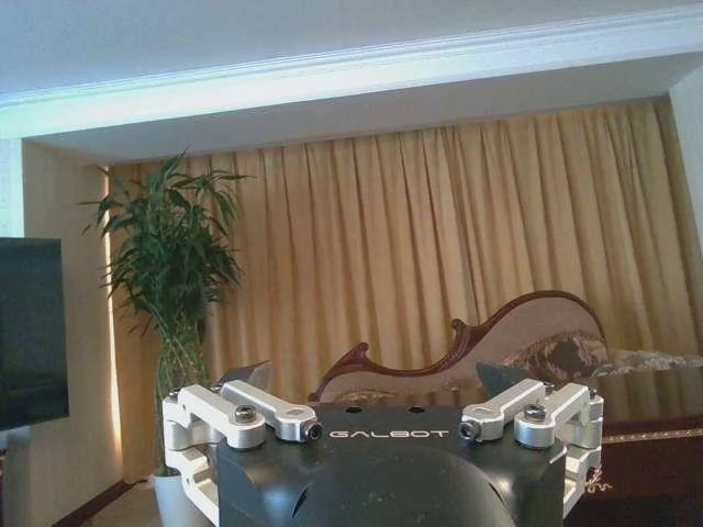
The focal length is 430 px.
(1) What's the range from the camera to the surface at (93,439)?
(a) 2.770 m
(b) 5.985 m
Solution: (a)
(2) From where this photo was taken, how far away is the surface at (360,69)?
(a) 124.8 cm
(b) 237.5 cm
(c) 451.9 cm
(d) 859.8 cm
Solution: (b)
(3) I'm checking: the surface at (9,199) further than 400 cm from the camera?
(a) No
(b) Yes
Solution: (a)
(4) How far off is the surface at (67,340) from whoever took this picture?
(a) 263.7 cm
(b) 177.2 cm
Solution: (a)
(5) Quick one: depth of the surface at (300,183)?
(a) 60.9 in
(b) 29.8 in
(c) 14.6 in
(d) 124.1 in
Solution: (d)
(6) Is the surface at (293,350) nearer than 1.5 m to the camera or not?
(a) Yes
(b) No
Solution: (b)
